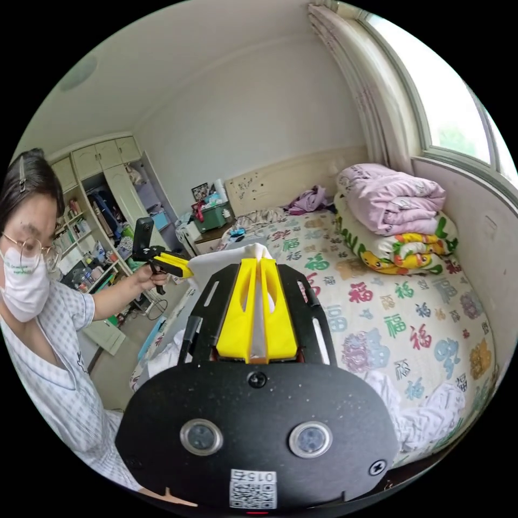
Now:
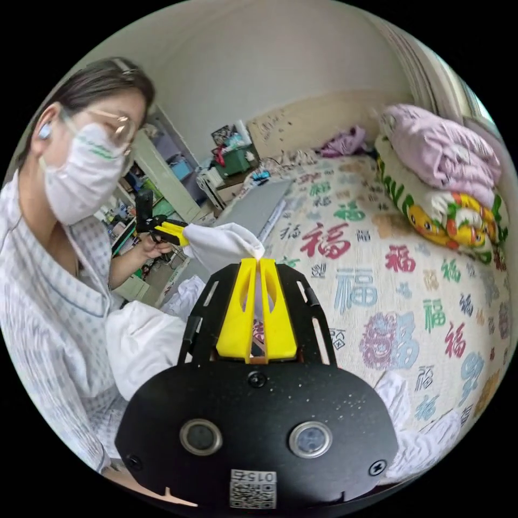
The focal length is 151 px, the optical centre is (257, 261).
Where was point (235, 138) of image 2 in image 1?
[214, 196]
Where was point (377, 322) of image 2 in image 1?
[351, 340]
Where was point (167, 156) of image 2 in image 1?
[148, 205]
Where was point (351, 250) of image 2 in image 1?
[321, 293]
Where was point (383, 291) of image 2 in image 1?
[351, 318]
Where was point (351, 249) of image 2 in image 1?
[321, 292]
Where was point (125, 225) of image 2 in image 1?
[104, 270]
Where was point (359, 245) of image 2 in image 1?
[327, 288]
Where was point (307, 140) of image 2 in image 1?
[277, 199]
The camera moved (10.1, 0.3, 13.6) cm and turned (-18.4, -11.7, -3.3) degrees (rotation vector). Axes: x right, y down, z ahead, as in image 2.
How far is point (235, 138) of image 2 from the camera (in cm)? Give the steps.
Same point in image 1: (214, 196)
Lens distortion: too large to triangulate
Estimated depth ≈ 140.0 cm
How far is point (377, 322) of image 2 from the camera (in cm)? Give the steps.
Same point in image 1: (351, 340)
Lens distortion: too large to triangulate
Estimated depth ≈ 31.8 cm
